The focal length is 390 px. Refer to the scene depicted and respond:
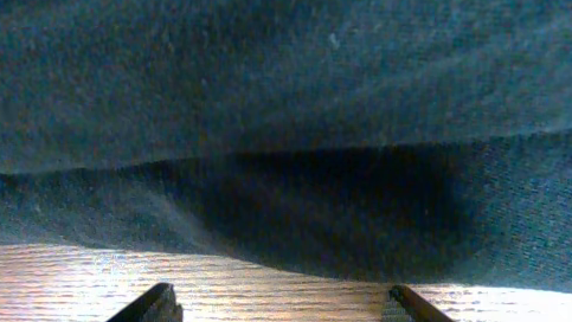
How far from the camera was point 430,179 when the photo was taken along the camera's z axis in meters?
0.068

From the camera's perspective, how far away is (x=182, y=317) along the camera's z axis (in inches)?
4.40

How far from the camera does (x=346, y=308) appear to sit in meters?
0.102

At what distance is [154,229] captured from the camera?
0.311ft

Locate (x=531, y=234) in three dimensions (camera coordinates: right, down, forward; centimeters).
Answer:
(4.1, 1.2, 6.4)

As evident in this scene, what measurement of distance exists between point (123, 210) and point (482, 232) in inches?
3.04

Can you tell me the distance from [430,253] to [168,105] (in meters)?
0.055

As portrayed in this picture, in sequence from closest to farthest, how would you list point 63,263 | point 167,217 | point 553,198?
1. point 553,198
2. point 167,217
3. point 63,263

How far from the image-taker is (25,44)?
6.8cm

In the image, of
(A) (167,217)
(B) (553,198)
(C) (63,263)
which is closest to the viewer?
(B) (553,198)

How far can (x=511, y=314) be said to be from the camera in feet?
0.296

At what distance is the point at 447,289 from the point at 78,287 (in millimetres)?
116

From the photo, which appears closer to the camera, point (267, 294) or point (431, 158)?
point (431, 158)

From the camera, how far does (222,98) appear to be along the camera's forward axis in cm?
6.4

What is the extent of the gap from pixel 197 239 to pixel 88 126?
3.6 centimetres

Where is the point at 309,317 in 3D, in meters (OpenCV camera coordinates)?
(0.006, 0.043, 0.106)

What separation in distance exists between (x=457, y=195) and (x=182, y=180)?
5.4 cm

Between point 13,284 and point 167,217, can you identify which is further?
point 13,284

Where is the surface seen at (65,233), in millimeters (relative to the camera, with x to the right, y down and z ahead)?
(-59, 20, 102)

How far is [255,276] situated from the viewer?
0.108 metres

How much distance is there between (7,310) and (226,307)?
93 mm

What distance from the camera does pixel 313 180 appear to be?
0.242ft

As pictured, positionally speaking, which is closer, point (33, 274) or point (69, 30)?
point (69, 30)
